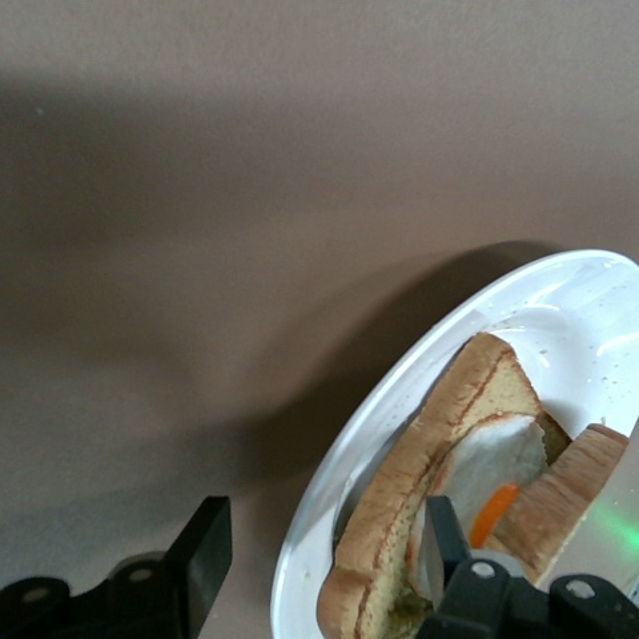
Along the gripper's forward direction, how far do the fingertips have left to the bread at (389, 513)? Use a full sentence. In the pointing direction, the distance still to close between the jaws and the bread at (389, 513) is 0.031 m.
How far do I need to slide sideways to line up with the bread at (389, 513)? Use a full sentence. To line the gripper up with the bread at (389, 513), it needs to move 0.022 m right.
